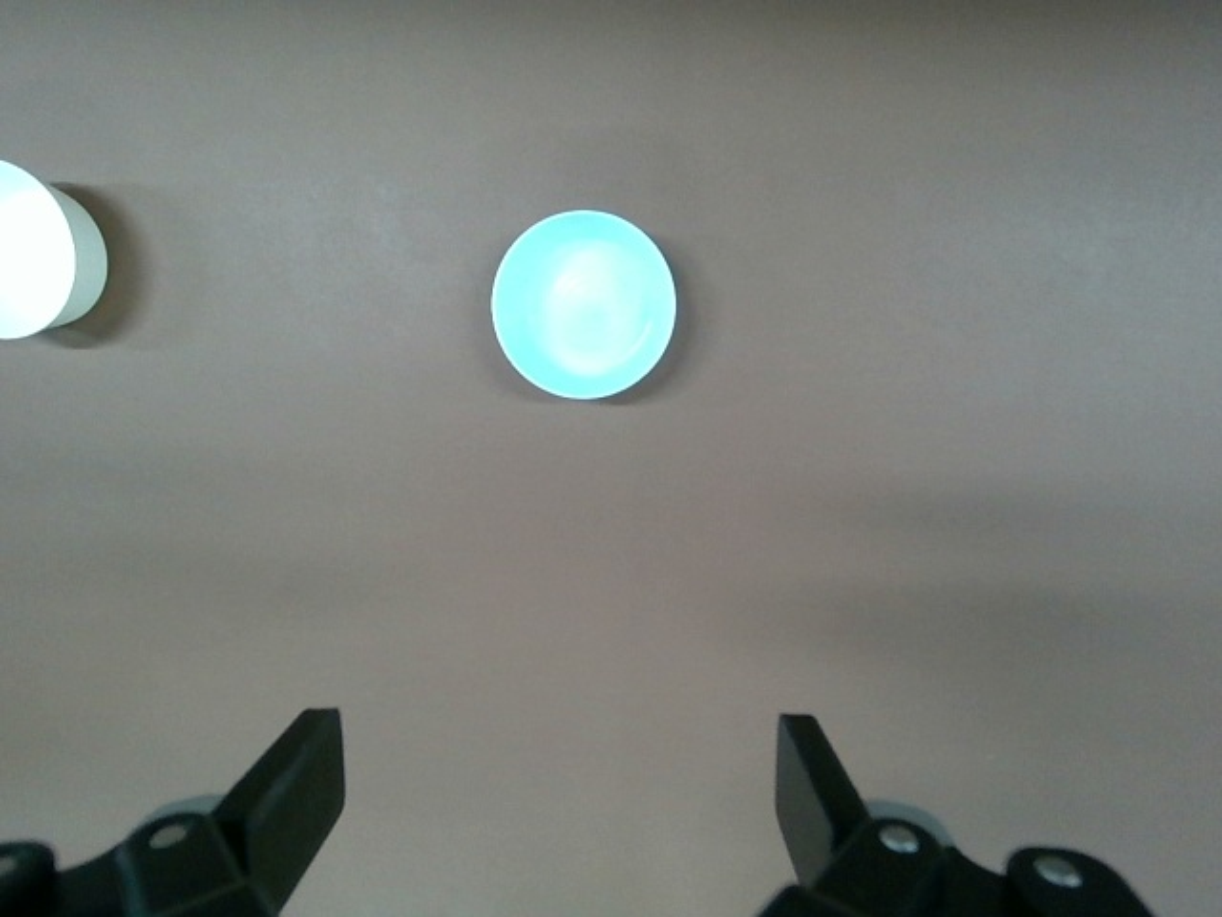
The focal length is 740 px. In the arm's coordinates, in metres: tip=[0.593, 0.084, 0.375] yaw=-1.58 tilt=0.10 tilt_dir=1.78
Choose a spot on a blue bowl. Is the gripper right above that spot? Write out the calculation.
Blue bowl: at (583, 291)
Spot straight below the gripper: (646, 472)
Gap right in the image: about -0.043 m
Gap up in the image: about 0.128 m
Image right, in the arm's axes = (cos(yaw), sin(yaw)) = (cos(-1.58), sin(-1.58)) = (-0.009, -1.000)
Image up, in the arm's axes = (-sin(yaw), cos(yaw)) = (1.000, -0.009)
Move = gap right * image right + gap up * image up = -0.043 * (-0.009, -1.000) + 0.128 * (1.000, -0.009) = (0.128, 0.042) m
Goal = tip + move = (0.593, 0.084) + (0.128, 0.042) = (0.721, 0.126) m
Distance to move = sqrt(0.128^2 + 0.042^2) = 0.135 m
Lined up (within 0.02 m)? 0.135 >= 0.02, so no
